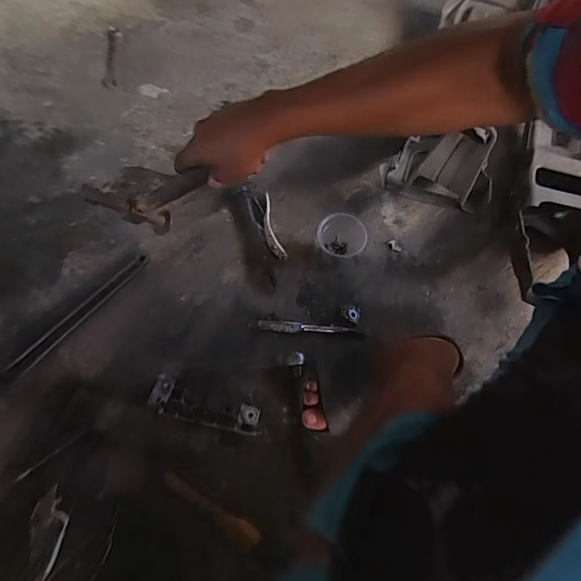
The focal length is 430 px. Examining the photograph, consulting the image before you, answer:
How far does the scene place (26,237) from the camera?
809mm

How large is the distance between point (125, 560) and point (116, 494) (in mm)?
87

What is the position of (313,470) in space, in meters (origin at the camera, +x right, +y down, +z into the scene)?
(0.034, 0.267, 0.632)

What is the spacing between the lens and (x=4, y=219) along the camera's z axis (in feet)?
2.727

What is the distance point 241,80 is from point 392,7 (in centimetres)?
44.0

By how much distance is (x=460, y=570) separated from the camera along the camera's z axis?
20.7cm

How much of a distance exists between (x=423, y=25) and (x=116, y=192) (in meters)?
0.831

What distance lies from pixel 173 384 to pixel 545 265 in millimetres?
690

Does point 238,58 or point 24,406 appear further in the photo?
point 238,58

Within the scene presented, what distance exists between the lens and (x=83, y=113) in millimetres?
936

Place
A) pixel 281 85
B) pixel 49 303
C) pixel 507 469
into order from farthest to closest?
pixel 281 85
pixel 49 303
pixel 507 469

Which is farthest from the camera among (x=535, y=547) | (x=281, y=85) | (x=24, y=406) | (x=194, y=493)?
(x=281, y=85)

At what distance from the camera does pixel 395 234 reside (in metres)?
0.791

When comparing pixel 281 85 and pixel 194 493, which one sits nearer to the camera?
pixel 194 493

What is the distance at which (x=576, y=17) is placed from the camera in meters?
0.254

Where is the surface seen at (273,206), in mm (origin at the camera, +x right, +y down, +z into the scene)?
(-32, -160, 809)

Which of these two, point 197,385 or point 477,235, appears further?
point 477,235

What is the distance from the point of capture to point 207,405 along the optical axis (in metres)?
0.659

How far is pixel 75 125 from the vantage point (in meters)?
0.927

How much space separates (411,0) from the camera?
3.470 ft

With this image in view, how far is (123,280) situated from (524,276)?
0.651 m

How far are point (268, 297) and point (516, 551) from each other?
1.815 ft

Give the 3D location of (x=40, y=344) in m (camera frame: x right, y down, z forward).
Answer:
(-0.421, 0.091, 0.719)
